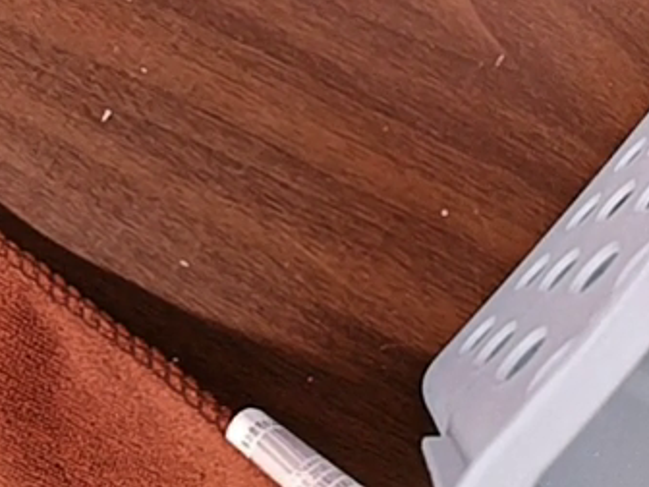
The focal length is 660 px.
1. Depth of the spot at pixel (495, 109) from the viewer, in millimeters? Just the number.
138
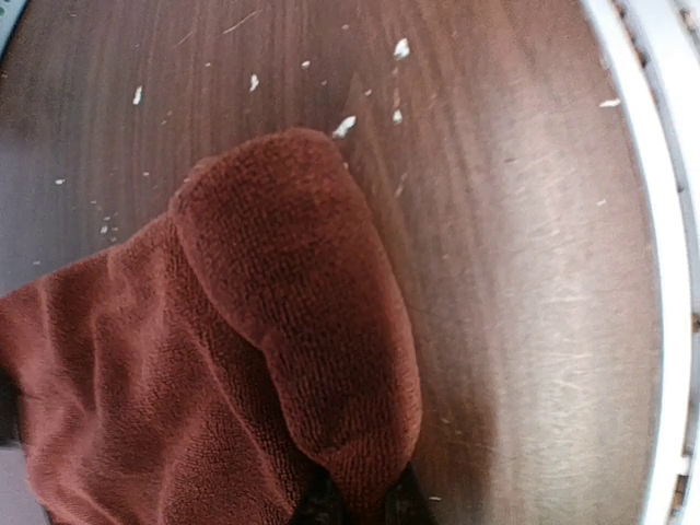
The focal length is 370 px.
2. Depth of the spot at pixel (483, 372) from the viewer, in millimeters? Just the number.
100
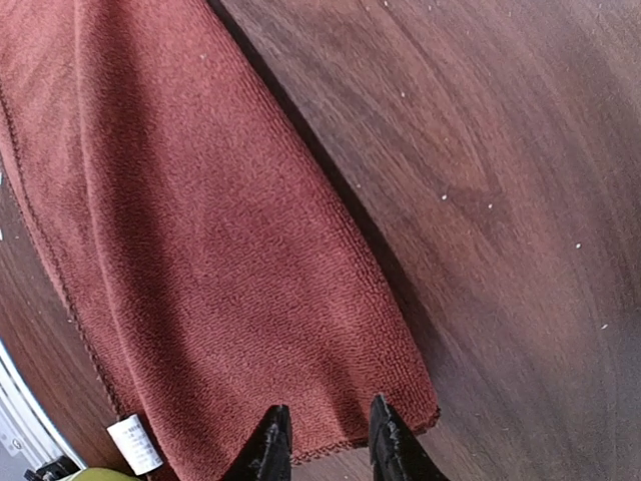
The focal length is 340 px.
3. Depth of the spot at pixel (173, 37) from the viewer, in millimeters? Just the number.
108
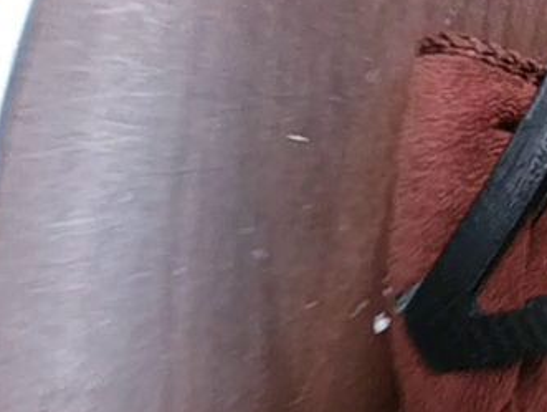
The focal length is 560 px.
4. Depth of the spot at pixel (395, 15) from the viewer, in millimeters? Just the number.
141
